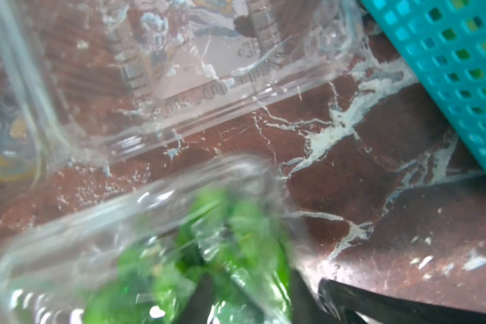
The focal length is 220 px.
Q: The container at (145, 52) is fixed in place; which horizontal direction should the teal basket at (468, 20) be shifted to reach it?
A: Left.
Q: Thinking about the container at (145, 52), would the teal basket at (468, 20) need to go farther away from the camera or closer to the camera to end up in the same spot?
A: Farther.
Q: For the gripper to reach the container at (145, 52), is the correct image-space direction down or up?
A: Up.
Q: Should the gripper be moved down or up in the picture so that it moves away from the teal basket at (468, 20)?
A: Down.
